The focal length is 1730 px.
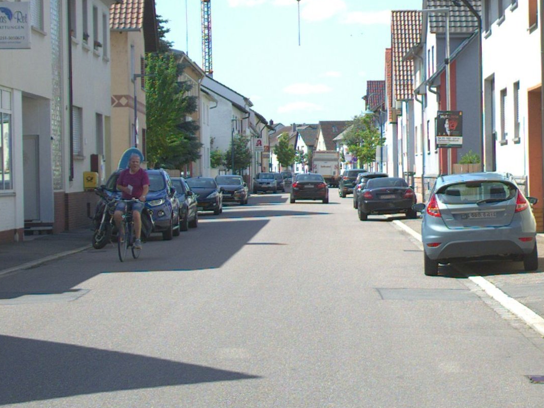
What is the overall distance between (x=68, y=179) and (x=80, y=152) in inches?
91.8

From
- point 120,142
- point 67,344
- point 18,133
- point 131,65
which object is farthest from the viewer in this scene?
point 131,65

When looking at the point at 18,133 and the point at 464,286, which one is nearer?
the point at 464,286

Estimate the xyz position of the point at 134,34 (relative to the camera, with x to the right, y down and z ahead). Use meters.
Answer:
(-4.74, -5.81, 60.13)

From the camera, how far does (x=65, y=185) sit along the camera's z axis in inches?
1691

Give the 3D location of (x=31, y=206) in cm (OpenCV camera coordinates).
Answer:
(-521, 6, 3784)

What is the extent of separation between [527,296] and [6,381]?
9.32 m

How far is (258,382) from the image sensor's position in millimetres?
12664

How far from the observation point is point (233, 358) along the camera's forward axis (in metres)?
14.1

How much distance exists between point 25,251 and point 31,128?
488 centimetres

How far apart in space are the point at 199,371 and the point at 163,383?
0.72 metres

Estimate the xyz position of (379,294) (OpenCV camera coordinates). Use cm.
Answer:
(133, 111, 2130)

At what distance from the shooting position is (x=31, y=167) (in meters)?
37.9

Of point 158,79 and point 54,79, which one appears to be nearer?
point 54,79

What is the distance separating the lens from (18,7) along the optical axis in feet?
111

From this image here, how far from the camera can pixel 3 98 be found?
3508cm

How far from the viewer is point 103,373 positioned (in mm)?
13200

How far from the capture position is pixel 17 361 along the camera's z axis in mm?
14270

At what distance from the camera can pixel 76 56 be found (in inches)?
1765

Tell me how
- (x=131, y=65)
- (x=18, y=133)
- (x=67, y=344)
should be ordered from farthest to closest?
(x=131, y=65) > (x=18, y=133) > (x=67, y=344)

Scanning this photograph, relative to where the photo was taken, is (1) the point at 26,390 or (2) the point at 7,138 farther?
(2) the point at 7,138

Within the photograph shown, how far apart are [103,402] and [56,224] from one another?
31.8m

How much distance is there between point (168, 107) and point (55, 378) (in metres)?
61.1
